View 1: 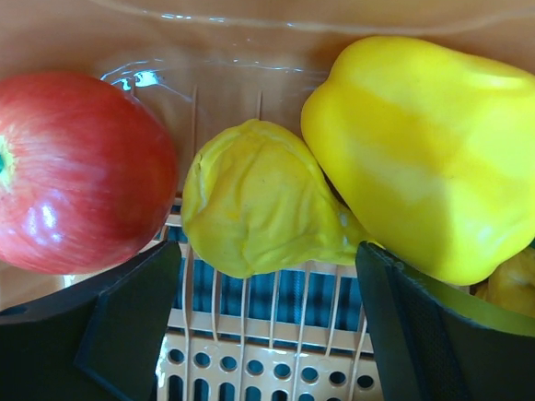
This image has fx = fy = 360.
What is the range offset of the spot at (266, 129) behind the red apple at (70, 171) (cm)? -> around 2.1 centimeters
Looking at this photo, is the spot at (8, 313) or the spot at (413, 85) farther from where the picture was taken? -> the spot at (413, 85)
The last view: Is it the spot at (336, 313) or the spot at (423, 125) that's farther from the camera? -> the spot at (336, 313)
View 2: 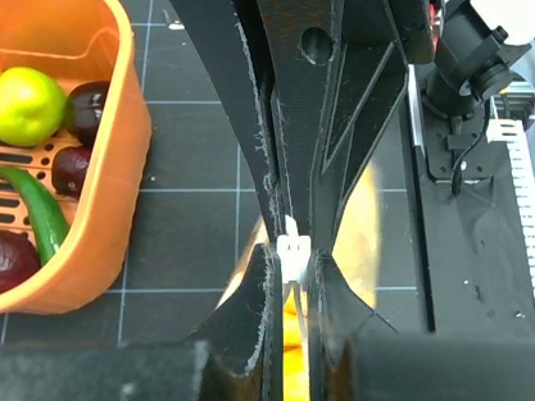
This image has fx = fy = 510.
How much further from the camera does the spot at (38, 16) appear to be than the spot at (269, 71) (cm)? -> around 32.3 centimeters
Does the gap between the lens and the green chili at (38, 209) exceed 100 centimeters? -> no
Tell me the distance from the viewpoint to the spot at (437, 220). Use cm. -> around 51.1 centimeters
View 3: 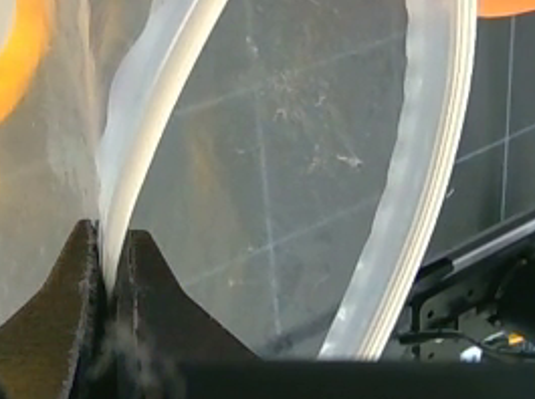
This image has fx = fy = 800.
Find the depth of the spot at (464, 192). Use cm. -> around 59.7 centimeters
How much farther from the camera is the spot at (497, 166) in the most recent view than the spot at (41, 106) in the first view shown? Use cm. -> 48.6 centimeters
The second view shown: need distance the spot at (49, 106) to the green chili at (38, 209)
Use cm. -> around 9.5 centimeters
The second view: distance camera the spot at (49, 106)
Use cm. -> around 48.0 centimeters
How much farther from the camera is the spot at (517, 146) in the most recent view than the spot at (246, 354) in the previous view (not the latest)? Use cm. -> 53.6 centimeters
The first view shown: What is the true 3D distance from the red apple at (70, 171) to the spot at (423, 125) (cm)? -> around 11.9 centimeters
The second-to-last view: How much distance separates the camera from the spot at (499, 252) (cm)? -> around 49.8 centimeters
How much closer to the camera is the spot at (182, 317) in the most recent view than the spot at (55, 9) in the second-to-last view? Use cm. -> 34.9 centimeters
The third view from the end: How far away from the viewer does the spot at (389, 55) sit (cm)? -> around 12.6 centimeters
